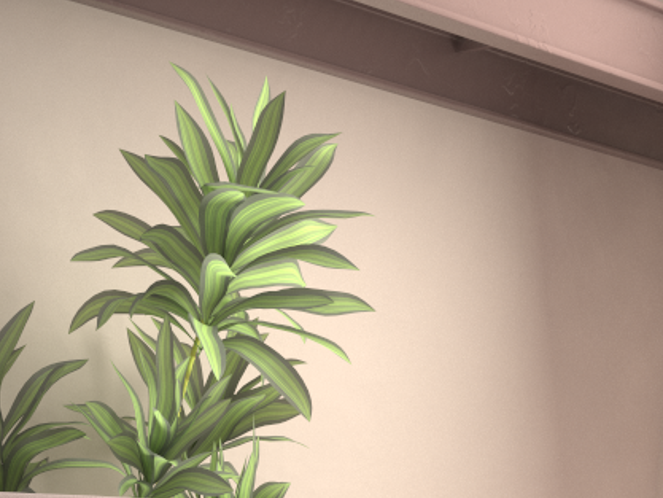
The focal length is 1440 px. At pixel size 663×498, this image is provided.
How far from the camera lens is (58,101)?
3.75 metres

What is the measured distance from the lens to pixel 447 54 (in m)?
4.37

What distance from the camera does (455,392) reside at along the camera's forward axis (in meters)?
4.36

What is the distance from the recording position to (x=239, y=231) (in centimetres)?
321

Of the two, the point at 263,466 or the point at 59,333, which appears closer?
the point at 59,333

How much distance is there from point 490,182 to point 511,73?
31 cm

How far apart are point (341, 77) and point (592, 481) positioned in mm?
1482

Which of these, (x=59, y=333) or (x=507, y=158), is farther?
(x=507, y=158)

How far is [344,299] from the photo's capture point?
3.27 m

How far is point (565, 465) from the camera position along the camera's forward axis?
15.0 ft

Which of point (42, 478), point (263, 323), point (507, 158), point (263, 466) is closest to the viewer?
point (263, 323)

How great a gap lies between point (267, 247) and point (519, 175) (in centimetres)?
136

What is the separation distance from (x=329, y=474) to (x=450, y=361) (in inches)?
20.9

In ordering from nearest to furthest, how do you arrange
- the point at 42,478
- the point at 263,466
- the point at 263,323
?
the point at 263,323 < the point at 42,478 < the point at 263,466

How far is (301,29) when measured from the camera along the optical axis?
4.11 meters

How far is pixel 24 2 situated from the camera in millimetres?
3726

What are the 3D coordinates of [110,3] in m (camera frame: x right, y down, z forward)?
(-0.50, -0.53, 3.79)

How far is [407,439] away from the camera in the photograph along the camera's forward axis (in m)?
4.25

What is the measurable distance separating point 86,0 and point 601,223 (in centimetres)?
174

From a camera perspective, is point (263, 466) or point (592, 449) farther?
point (592, 449)

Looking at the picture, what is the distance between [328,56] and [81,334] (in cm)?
102

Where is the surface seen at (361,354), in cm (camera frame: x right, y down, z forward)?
(8, 29, 418)

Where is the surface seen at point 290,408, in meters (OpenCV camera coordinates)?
(-0.11, 0.38, 3.60)
